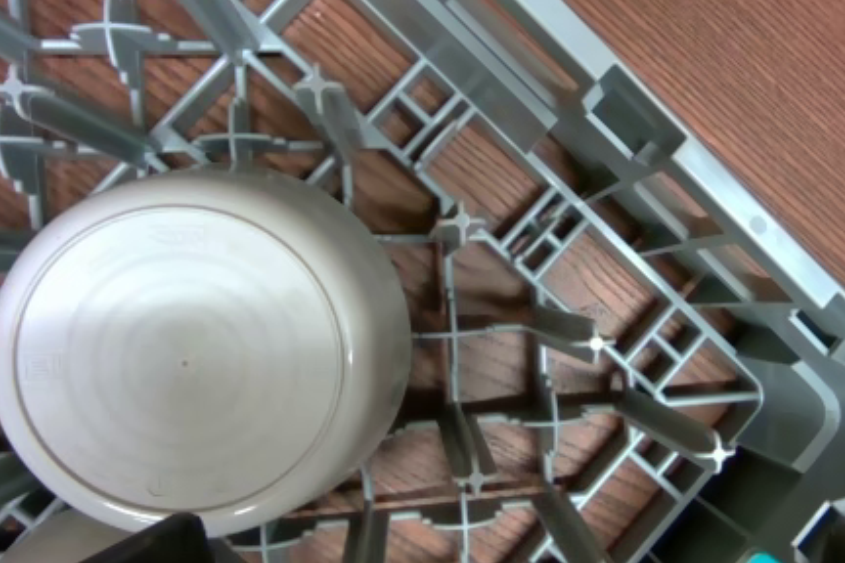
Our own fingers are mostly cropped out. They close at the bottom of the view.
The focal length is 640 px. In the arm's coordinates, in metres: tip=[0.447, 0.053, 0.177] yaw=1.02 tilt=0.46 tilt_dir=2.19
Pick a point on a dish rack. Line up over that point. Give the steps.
Dish rack: pixel (771, 450)
Spot straight below the gripper: (436, 391)
Error right in the picture ≈ 0.136 m
Error up in the picture ≈ -0.022 m
Picture right, in the arm's axes = (cos(yaw), sin(yaw)) = (cos(1.02), sin(1.02)) = (0.523, 0.852)
Picture up, in the arm's axes = (-sin(yaw), cos(yaw)) = (-0.852, 0.523)
Move = error right × picture right + error up × picture up = 0.136 × (0.523, 0.852) + (-0.022) × (-0.852, 0.523) = (0.090, 0.104) m
New position = tip + move = (0.447, 0.053) + (0.090, 0.104) = (0.537, 0.157) m
Distance to move = √(0.090² + 0.104²) = 0.138 m
Lined up already (within 0.02 m)? 0.138 ≥ 0.02, so no
